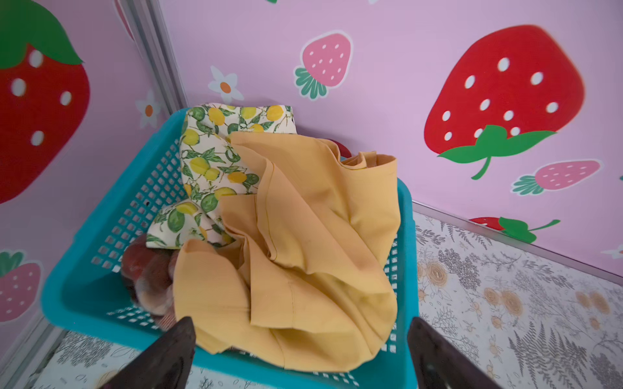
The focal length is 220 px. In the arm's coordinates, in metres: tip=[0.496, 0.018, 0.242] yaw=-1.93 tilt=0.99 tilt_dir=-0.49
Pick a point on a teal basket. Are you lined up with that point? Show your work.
Teal basket: at (85, 297)
Going straight down, the gripper lands at: (275, 332)
Gap right in the image: about -0.176 m
Gap up in the image: about 0.029 m
Image right, in the arm's axes = (cos(yaw), sin(yaw)) = (cos(-1.93), sin(-1.93)) = (-0.352, -0.936)
Image up, in the arm's axes = (-sin(yaw), cos(yaw)) = (0.936, -0.352)
Move = gap right * image right + gap up * image up = -0.176 * (-0.352, -0.936) + 0.029 * (0.936, -0.352) = (0.089, 0.155) m
Target = tip + move = (0.496, 0.018) + (0.089, 0.155) = (0.585, 0.173) m
Length of the move = sqrt(0.089^2 + 0.155^2) = 0.179 m
Lined up (within 0.02 m)? 0.179 >= 0.02, so no
